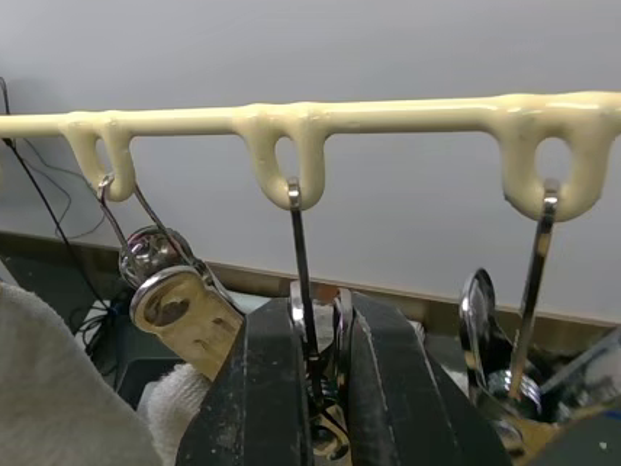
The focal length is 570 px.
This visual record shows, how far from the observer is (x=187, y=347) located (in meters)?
0.131

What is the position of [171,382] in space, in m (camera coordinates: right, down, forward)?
(-0.034, 0.036, 0.134)

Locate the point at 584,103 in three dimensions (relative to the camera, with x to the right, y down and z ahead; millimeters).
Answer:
(41, -19, 89)

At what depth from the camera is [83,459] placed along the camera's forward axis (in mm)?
229

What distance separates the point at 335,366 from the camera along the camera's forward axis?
0.310 feet

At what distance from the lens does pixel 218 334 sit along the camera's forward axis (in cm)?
13.1

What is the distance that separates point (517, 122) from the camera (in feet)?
0.297

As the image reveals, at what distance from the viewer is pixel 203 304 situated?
0.422 ft

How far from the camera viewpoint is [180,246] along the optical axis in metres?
0.135

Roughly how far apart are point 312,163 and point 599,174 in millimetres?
47

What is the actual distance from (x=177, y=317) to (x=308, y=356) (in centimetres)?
4.5

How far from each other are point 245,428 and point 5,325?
0.532ft

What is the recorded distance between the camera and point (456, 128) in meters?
0.099

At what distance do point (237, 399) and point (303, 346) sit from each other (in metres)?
0.025

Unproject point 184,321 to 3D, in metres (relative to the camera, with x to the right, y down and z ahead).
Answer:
(-0.029, 0.020, 0.128)

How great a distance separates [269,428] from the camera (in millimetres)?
64

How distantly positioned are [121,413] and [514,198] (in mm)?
203

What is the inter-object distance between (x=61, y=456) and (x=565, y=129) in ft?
0.721
